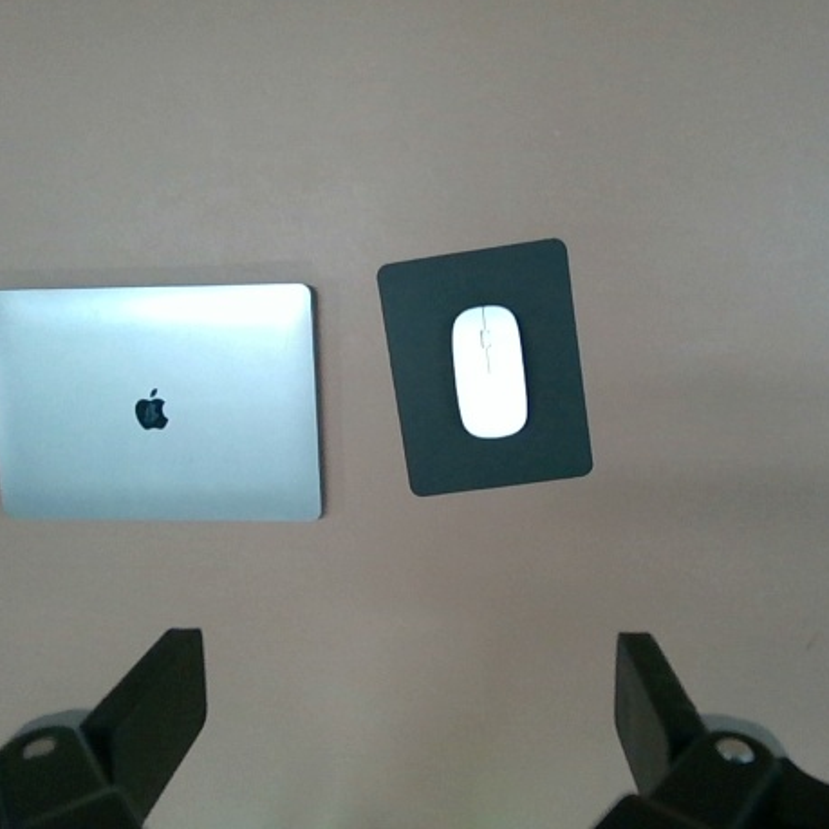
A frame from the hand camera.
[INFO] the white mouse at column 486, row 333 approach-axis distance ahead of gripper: 44 cm
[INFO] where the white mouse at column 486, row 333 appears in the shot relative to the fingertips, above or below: Above
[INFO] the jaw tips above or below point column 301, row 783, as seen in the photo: Above
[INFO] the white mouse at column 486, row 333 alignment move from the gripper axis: Right 4 cm, up 8 cm
